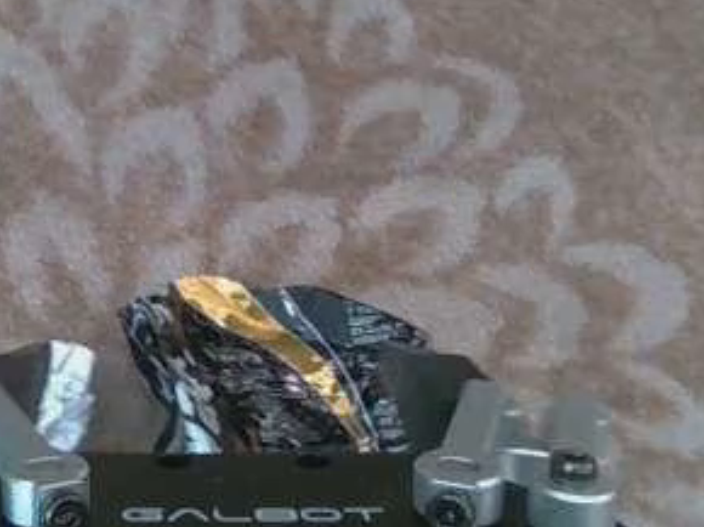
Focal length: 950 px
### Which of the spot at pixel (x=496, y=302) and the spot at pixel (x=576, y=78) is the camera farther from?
The spot at pixel (x=576, y=78)

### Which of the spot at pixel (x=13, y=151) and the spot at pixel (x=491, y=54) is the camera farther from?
The spot at pixel (x=491, y=54)

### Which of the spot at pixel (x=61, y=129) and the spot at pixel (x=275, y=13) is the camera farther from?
The spot at pixel (x=275, y=13)

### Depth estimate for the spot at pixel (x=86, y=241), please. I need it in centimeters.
Roughly 28.9cm

